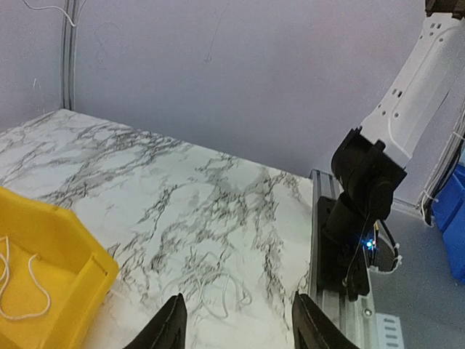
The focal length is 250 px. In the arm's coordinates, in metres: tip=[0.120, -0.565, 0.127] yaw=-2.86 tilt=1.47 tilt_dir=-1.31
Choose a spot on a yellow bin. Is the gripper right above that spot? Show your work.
Yellow bin: pixel (73, 268)
Spot straight below the gripper: below the picture
Error right in the picture ≈ -0.138 m
Error up in the picture ≈ 0.066 m
Picture right, in the arm's axes = (cos(yaw), sin(yaw)) = (cos(-2.86), sin(-2.86)) = (-0.961, -0.278)
Picture up, in the arm's axes = (-sin(yaw), cos(yaw)) = (0.278, -0.961)
Move = error right × picture right + error up × picture up = -0.138 × (-0.961, -0.278) + 0.066 × (0.278, -0.961) = (0.151, -0.025) m
Goal = tip + move = (0.120, -0.565) + (0.151, -0.025) = (0.271, -0.590) m
Length of the move = √(0.151² + (-0.025)²) = 0.153 m
Lined up (within 0.02 m)? 0.153 ≥ 0.02, so no
